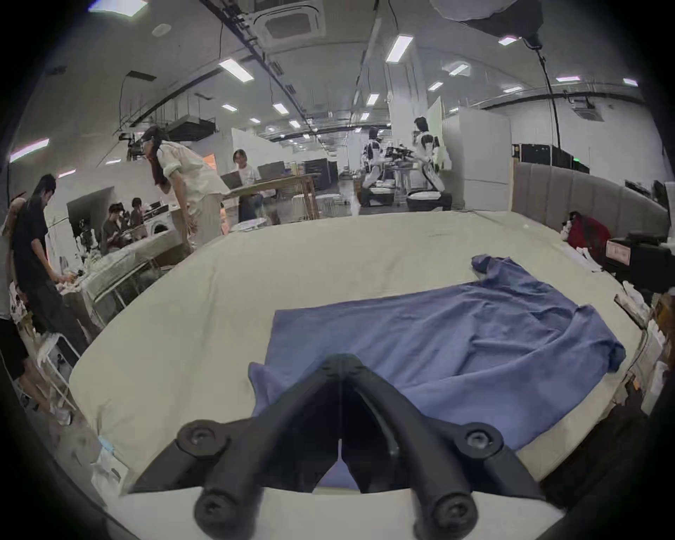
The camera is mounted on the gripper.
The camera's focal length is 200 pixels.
- From this vantage point, how far off is point (340, 302)? Give it in millimeters. Answer in JSON.
- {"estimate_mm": 396}
- what is distance of point (420, 143) to the camera
Give it in millimeters. Answer in JSON.
- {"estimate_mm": 2395}
- Distance of point (303, 125) relative to point (244, 350)? Give it in millimeters. Answer in JSON.
- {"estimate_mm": 8597}
- What's the 3D distance point (420, 143) to point (458, 158)? Give it in millimeters. Answer in JSON.
- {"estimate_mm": 759}
- Point (458, 158) and point (303, 125): which of them is farther from the lens? Answer in JSON.
- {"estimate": "point (303, 125)"}
- Which of these two is further from the camera: point (244, 350), point (233, 263)? Answer in JSON.
- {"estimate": "point (233, 263)"}
- point (477, 323) further than 700 mm from cam
Answer in JSON.
- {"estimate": false}
- Let me check the distance from point (233, 263) to point (340, 302). Give it in millimeters. Answer in JSON.
- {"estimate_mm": 467}
